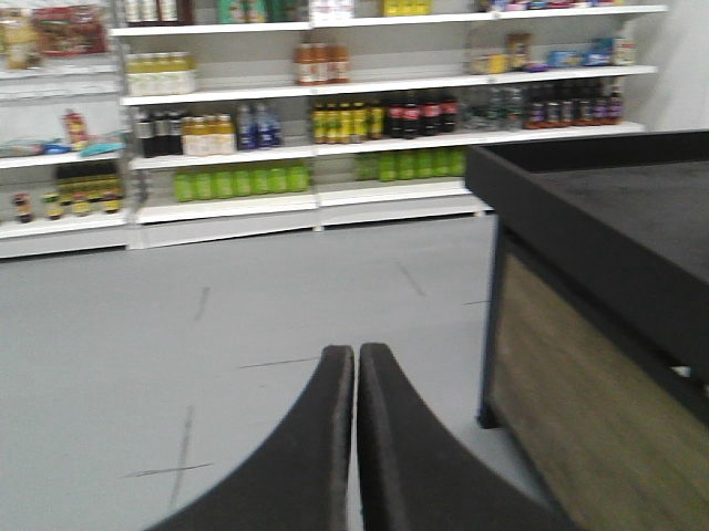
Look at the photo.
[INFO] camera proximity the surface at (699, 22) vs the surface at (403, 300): The surface at (403, 300)
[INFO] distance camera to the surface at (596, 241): 78 centimetres
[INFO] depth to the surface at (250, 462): 7 centimetres
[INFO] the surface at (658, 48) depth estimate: 294 centimetres
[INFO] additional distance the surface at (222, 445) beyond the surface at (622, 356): 60 centimetres
